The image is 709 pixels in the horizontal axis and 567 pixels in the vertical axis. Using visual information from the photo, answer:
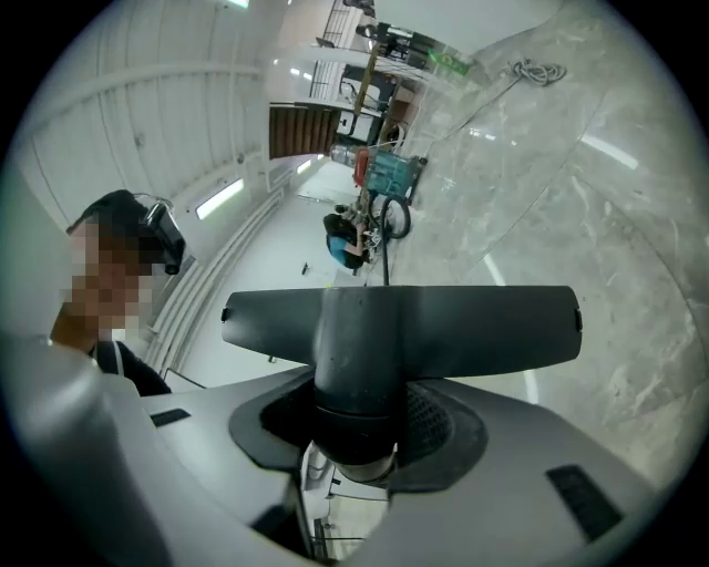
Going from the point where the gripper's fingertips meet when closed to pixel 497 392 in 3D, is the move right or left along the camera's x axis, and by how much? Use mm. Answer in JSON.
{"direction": "right", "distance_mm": 275}

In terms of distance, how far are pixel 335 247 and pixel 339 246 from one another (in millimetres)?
60

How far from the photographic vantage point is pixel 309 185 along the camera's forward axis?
483.5 cm

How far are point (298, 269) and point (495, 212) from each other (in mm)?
3206

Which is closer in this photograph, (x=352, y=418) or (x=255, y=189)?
(x=352, y=418)

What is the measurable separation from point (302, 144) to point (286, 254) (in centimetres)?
290.0

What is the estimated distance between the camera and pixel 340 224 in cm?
181.9

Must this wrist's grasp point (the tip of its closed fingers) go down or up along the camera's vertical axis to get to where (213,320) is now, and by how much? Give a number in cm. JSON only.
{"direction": "down", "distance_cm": 52.6}

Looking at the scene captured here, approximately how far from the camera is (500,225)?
0.322 m

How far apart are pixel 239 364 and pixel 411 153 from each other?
3.264m

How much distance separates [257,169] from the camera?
115.39 inches

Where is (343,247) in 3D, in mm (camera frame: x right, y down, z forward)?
(-178, -426, 1874)

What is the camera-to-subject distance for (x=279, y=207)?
396.8cm

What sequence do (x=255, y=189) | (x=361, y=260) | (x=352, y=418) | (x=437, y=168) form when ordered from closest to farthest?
(x=352, y=418) → (x=437, y=168) → (x=361, y=260) → (x=255, y=189)

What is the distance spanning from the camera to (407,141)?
57.89 inches

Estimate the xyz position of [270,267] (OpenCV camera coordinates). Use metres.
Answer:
(-1.724, -0.339, 3.022)

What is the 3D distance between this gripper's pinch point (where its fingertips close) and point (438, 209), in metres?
0.747

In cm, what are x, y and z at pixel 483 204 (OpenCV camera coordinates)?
(35.1, -22.9, 38.5)

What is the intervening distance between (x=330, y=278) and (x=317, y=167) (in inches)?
200.43

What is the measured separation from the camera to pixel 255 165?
279.6 centimetres

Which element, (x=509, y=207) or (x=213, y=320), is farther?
(x=213, y=320)

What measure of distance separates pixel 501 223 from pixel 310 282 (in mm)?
3001

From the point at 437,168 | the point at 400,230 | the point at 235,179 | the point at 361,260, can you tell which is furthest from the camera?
the point at 235,179

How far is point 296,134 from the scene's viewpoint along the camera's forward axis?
3.017m

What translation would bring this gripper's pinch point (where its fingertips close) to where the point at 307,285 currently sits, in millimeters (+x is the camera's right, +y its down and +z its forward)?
(-954, -47, 2899)

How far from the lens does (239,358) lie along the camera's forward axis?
201.8cm

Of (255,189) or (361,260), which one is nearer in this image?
(361,260)
